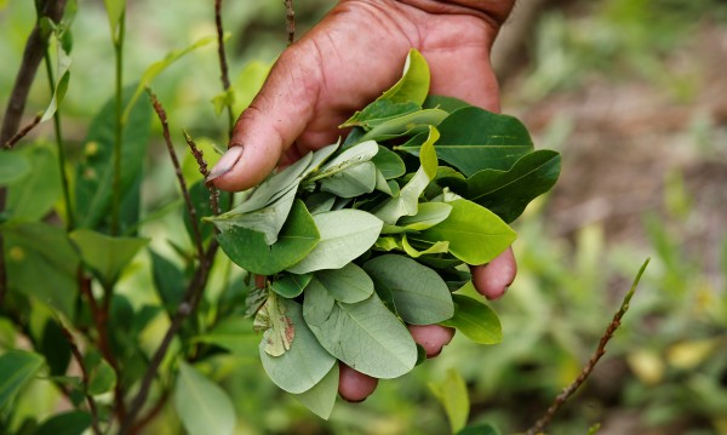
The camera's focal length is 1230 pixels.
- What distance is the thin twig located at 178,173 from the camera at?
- Maybe 53.5 centimetres.
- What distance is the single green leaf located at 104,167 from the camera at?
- Maybe 60.2 centimetres.
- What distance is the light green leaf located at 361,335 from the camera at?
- Maybe 51.6 centimetres.
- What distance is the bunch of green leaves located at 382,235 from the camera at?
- Maybe 52.3 centimetres.
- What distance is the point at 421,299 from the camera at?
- Maybe 52.3 centimetres.
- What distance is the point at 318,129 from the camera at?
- Maybe 59.1 centimetres.
